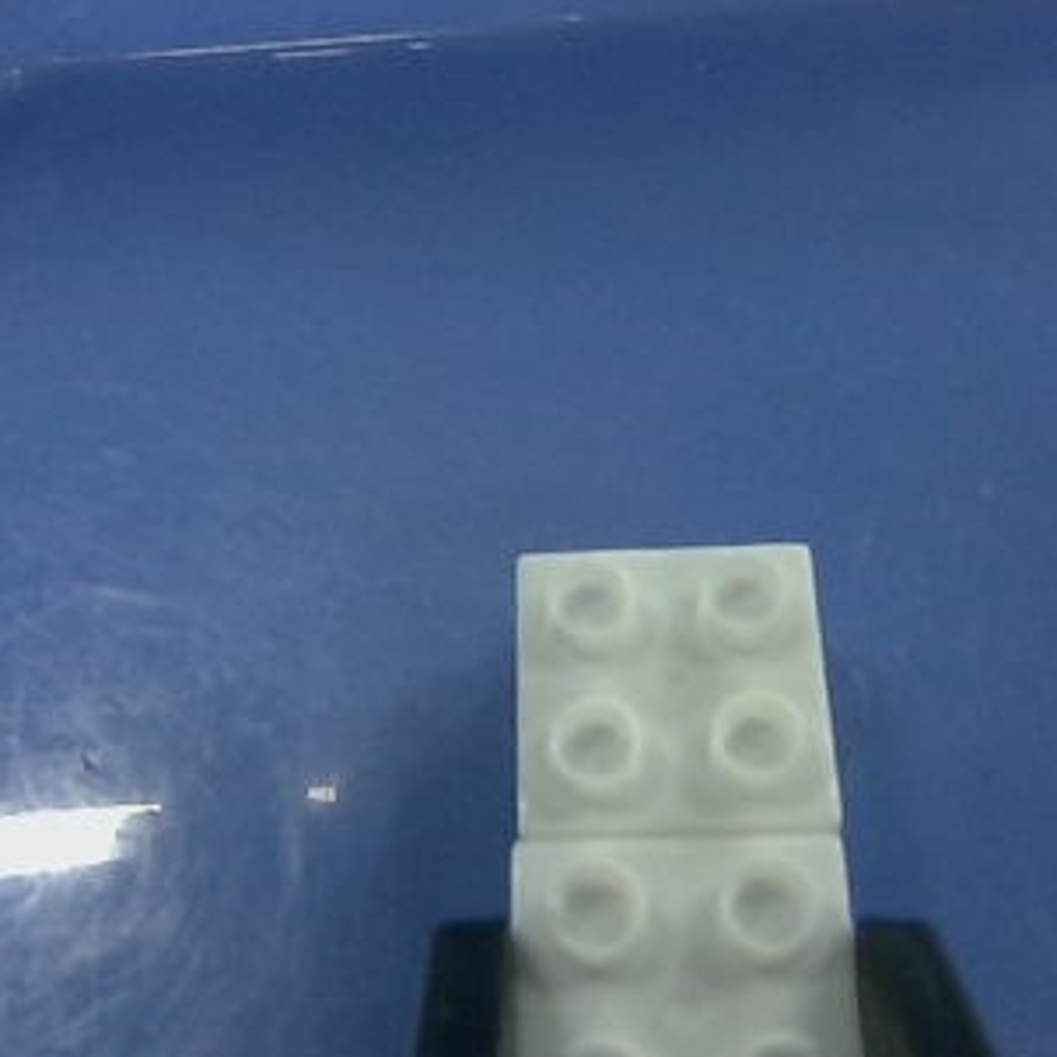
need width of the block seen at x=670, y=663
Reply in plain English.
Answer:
Around 31mm across.
